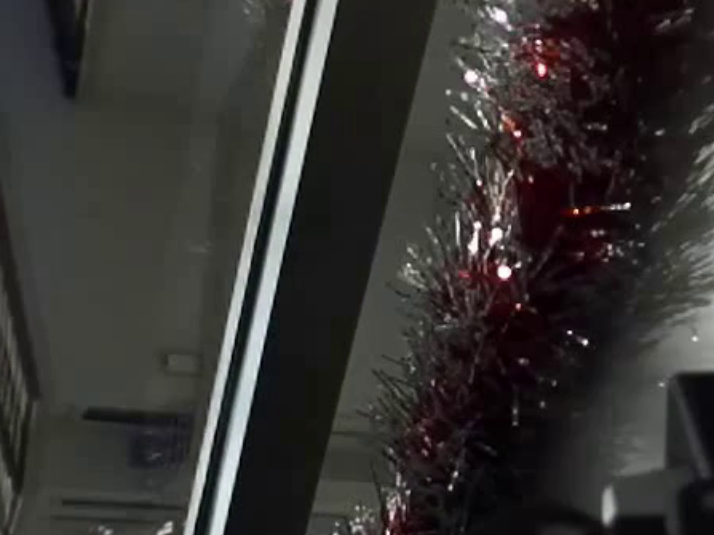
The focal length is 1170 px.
> What's the spatial distance between the surface at (349,187) and the surface at (301,468)?
0.160 m
> How far away from the viewer does the surface at (275,403) sit?
0.622 m
> distance the surface at (610,245) and the surface at (692,283)
0.039 m
> Depth ordering question: the surface at (301,468) in front of the surface at (537,285) relative to the camera?
No
> In three-dimensional space, how far apart are the surface at (275,403) and the surface at (537,285)?
0.285 m
